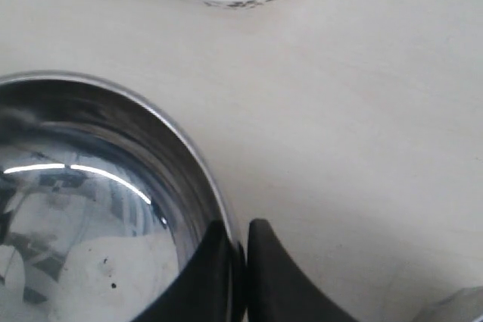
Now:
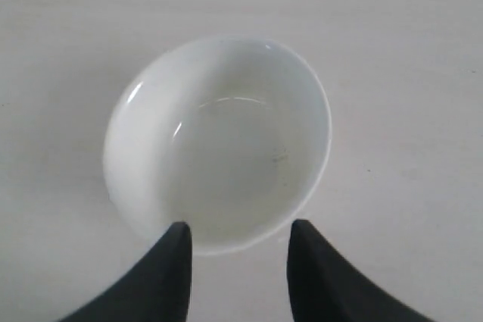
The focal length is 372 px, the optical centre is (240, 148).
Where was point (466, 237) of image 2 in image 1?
[473, 57]
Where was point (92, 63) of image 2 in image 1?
out of view
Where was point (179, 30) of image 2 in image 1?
out of view
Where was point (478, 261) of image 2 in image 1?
[479, 81]
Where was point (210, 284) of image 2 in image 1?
[190, 76]
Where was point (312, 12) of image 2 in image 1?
out of view
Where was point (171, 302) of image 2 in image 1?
on the gripper
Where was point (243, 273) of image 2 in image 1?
[230, 69]
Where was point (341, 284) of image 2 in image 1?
on the gripper
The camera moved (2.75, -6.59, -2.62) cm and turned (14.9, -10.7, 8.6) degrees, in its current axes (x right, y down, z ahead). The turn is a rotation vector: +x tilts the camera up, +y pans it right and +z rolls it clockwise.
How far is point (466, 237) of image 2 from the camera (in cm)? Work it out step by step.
Same point in image 1: (473, 57)
Lens distortion: small
Without the rotation = (473, 57) rotated by (-14.9, 10.7, -8.6) degrees = (558, 107)
Disparity in y = 107 − 237 = -130 px
Pixels from centre = 107 − 148 = -41 px
Depth = (focal length × move down − pixels from centre × move ahead) / disparity = (372 × (-6.59) − (-41) × (-2.62)) / (-130) = (-2451.48 − 107.42) / (-130) = -2558.9 / (-130) = 19.7 cm
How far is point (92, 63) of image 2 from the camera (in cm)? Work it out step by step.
Same point in image 1: out of view, so can't triangulate
Depth ≈ 31.8 cm
